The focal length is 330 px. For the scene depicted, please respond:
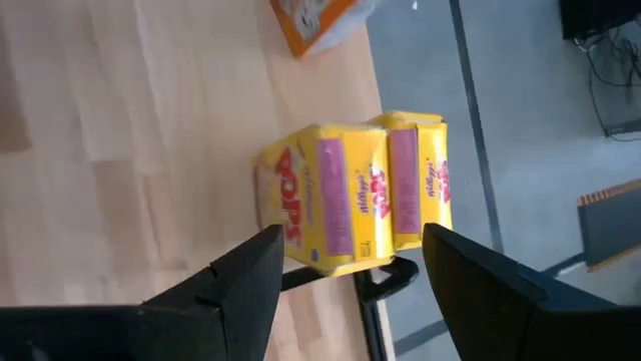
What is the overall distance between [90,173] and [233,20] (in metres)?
0.225

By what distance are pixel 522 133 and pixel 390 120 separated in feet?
7.007

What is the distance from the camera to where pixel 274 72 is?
0.272 m

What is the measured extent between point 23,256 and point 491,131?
1.995 m

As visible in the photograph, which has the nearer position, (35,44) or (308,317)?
(35,44)

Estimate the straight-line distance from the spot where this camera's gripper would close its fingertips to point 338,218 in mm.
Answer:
43

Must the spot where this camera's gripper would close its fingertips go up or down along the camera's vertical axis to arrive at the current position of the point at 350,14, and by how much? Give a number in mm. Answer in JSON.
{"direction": "up", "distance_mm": 129}

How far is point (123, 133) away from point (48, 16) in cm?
13.5

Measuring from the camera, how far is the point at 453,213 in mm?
1690

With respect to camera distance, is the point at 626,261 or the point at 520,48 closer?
the point at 520,48

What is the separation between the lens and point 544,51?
6.814ft

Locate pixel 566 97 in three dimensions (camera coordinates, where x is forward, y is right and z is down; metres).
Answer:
(2.155, 1.612, -0.558)

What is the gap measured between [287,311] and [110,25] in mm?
392

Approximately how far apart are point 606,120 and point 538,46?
0.855 meters

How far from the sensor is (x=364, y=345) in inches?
18.15

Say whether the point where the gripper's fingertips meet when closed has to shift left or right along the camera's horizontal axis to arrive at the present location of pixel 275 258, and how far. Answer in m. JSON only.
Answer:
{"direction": "left", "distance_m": 0.025}

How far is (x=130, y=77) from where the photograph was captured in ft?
1.173

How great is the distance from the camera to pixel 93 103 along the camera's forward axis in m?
0.342

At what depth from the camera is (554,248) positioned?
2.031 m

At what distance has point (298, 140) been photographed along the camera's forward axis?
0.572ft

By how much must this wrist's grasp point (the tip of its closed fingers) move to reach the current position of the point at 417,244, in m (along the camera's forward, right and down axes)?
(0.063, 0.038, 0.015)

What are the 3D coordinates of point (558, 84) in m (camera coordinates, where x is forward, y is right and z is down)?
(2.126, 1.537, -0.636)

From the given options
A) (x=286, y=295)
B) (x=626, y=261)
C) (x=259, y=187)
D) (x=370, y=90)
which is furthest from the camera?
(x=626, y=261)

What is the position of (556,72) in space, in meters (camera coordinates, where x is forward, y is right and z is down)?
(2.121, 1.520, -0.714)

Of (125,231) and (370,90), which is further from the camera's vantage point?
(125,231)

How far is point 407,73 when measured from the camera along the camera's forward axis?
1.611 metres

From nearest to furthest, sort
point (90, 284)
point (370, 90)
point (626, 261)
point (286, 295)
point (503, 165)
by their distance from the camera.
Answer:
point (370, 90)
point (90, 284)
point (286, 295)
point (503, 165)
point (626, 261)
